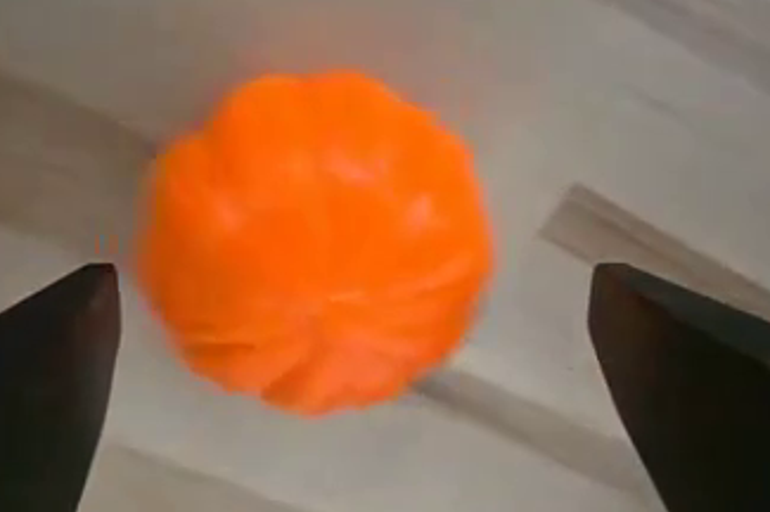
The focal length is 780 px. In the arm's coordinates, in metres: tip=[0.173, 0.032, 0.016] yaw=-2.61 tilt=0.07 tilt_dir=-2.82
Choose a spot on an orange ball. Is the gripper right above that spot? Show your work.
Orange ball: at (316, 242)
Going straight down, the gripper lands at: (379, 292)
Error right in the image: about -0.010 m
Error up in the image: about 0.013 m
Image right, in the arm's axes = (cos(yaw), sin(yaw)) = (cos(-2.61), sin(-2.61)) = (-0.862, -0.507)
Image up, in the arm's axes = (-sin(yaw), cos(yaw)) = (0.507, -0.862)
Move = error right * image right + error up * image up = -0.010 * (-0.862, -0.507) + 0.013 * (0.507, -0.862) = (0.015, -0.006) m
Goal = tip + move = (0.173, 0.032) + (0.015, -0.006) = (0.188, 0.026) m
Length of the move = sqrt(0.015^2 + (-0.006)^2) = 0.016 m
Lined up (within 0.02 m)? 0.016 < 0.02, so yes
